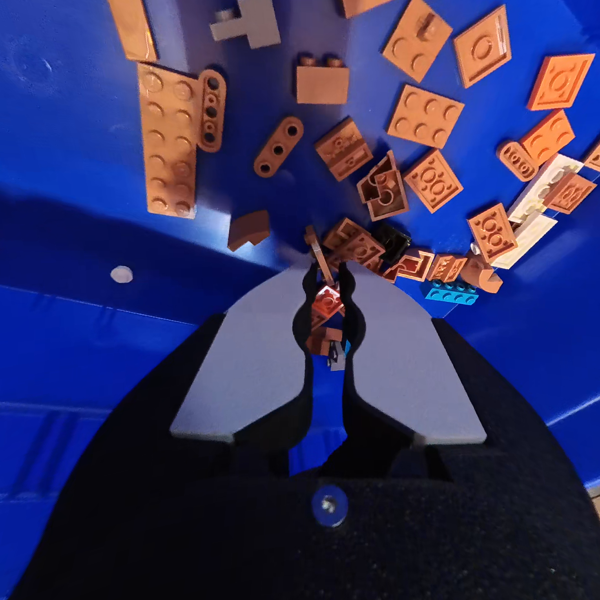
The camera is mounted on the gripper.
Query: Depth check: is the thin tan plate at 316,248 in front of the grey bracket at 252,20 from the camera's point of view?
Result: No
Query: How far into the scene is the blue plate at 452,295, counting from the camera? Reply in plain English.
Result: In this image, the depth of the blue plate at 452,295 is roughly 0.167 m.
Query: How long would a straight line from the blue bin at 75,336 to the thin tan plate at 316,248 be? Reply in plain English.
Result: The direct distance between the blue bin at 75,336 and the thin tan plate at 316,248 works out to 0.108 m.
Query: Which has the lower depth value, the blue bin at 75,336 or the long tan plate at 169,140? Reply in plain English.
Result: Depth-wise, of the blue bin at 75,336 and the long tan plate at 169,140, the nearer is the long tan plate.
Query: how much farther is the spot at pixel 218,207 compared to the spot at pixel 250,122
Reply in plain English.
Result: The spot at pixel 218,207 sits deeper in the scene than the spot at pixel 250,122, by 0.022 m.
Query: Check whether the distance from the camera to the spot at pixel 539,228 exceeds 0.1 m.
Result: Yes
